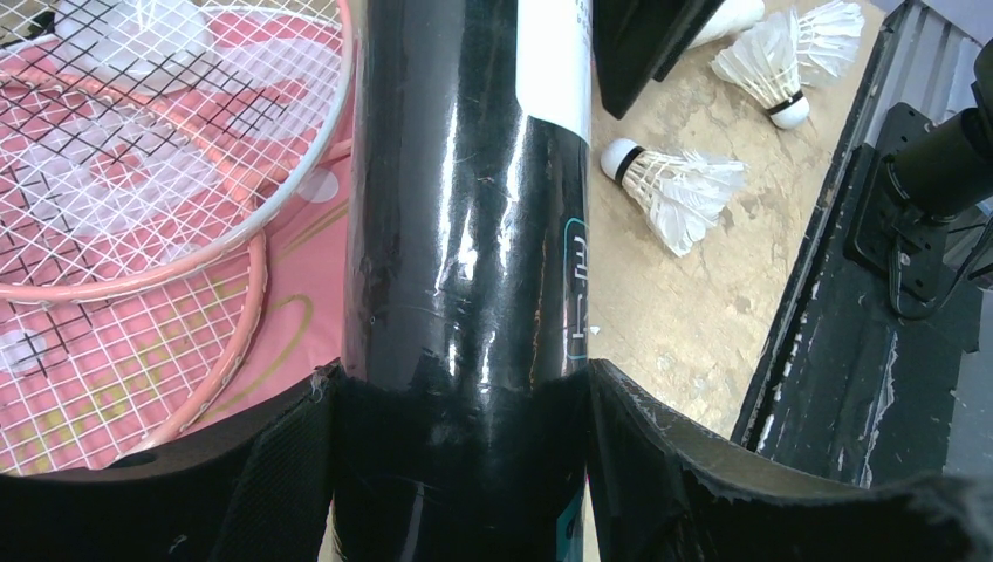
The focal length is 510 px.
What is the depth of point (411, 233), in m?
0.11
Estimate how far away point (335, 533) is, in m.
0.12
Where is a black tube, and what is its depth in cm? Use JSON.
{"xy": [460, 406], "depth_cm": 10.4}
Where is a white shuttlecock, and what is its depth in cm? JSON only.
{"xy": [757, 64], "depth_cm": 37.3}
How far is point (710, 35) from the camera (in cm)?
38.6
